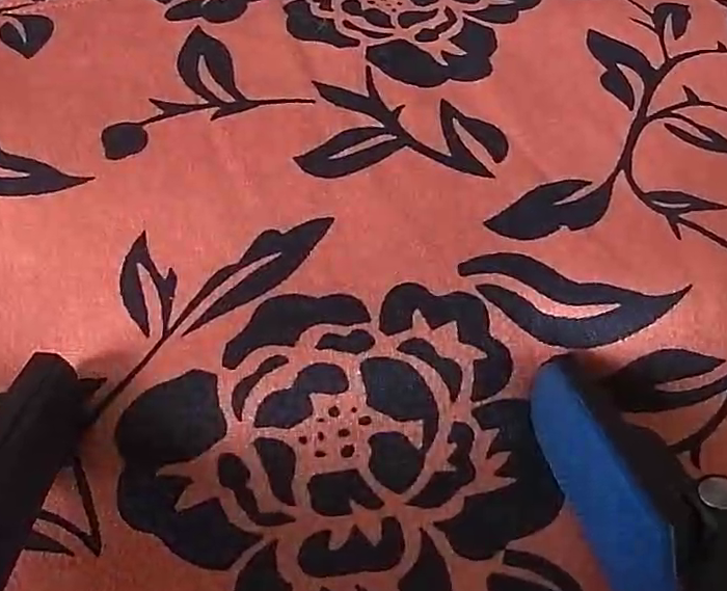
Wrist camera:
(1) which one is more distant pixel x=683, y=400 or pixel x=540, y=38
Solution: pixel x=540, y=38
(2) If I'm looking through this camera, how far away is pixel x=45, y=361?
Solution: roughly 10.0 centimeters
(3) Where in the image can you see a coral garment?
Solution: x=304, y=121
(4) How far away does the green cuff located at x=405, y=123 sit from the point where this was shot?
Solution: This image doesn't seem to have a green cuff in it.
